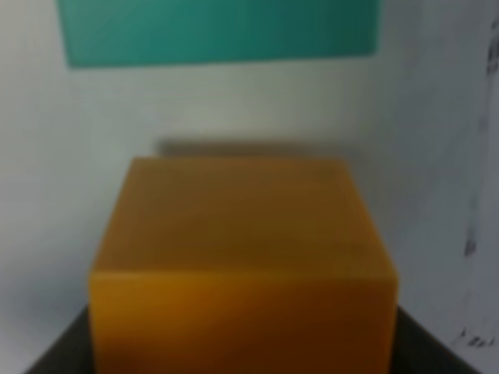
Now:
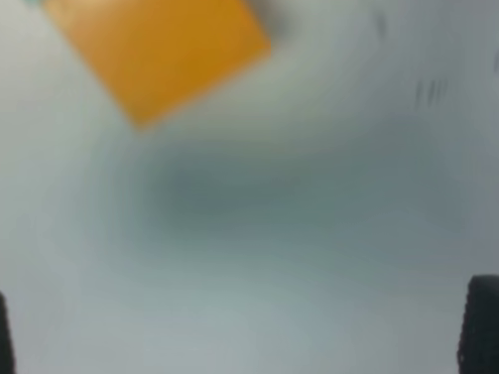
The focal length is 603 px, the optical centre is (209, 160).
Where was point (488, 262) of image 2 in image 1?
out of view
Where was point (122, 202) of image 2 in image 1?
[59, 266]
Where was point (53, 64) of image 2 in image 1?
[41, 74]
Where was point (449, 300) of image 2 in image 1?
out of view
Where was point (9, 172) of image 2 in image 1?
out of view
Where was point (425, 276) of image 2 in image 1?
out of view
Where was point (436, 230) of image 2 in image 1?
out of view
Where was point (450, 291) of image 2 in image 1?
out of view
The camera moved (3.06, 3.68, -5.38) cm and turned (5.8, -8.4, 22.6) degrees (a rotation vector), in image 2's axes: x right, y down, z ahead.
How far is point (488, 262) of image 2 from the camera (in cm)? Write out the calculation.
In image 1: out of view, so can't triangulate
Depth by eye ~ 22.2 cm
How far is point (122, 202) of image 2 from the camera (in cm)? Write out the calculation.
In image 1: (59, 266)
Lens distortion: small
With the camera's turn undone = (59, 266) rotated by (-5.8, 8.4, -22.6) degrees = (209, 359)
Shift in y = 359 - 202 = 157 px
Pixels from centre = 359 - 160 = 199 px
Depth = (focal length * move down - pixels from centre * move ahead) / shift = (603 * 3.68 - 199 * (-5.38)) / 157 = (2219.04 - (-1070.62)) / 157 = 3289.66 / 157 = 21.0 cm
